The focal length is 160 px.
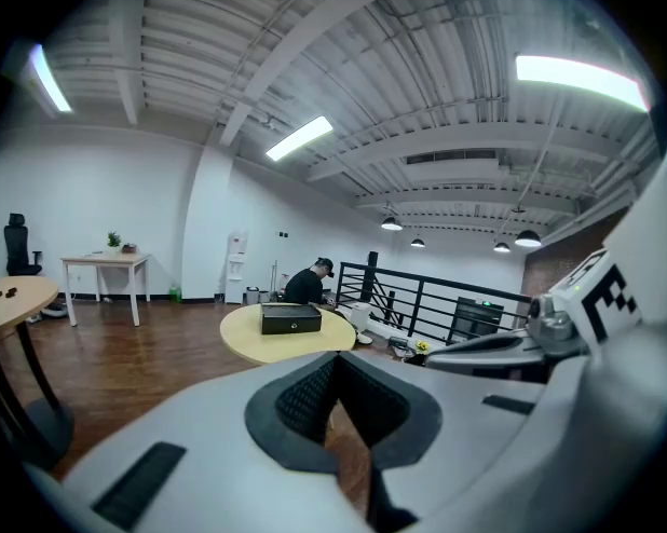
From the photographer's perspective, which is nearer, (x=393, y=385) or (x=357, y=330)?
(x=393, y=385)

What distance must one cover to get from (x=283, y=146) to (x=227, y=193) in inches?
54.02

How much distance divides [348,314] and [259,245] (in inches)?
82.69

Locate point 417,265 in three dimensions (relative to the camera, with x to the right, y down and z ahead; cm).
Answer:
(319.6, -3.2, 582.3)

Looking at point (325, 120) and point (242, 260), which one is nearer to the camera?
point (325, 120)

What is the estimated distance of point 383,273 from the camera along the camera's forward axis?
241.4 cm

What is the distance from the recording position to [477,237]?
4520 mm

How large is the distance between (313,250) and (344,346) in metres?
3.494

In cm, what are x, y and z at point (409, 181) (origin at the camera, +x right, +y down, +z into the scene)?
(167.7, -189.3, 319.9)

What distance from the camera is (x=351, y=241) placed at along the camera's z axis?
482.8 cm

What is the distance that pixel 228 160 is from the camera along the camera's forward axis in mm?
2168

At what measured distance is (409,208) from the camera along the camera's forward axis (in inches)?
184.92

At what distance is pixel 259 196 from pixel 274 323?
3.007 metres

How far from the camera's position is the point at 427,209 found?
4476 millimetres

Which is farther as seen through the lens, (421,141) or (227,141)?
(227,141)

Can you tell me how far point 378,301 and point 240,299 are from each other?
11.979 ft

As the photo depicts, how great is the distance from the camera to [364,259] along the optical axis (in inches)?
214.10

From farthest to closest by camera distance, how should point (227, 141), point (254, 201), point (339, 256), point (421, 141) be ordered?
1. point (339, 256)
2. point (254, 201)
3. point (227, 141)
4. point (421, 141)

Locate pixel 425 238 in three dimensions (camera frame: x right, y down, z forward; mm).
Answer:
(3495, -1063, 5661)

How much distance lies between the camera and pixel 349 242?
15.638ft

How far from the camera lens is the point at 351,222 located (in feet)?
15.446

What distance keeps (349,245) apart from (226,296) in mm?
3450

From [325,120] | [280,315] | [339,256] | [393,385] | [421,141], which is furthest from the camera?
[339,256]
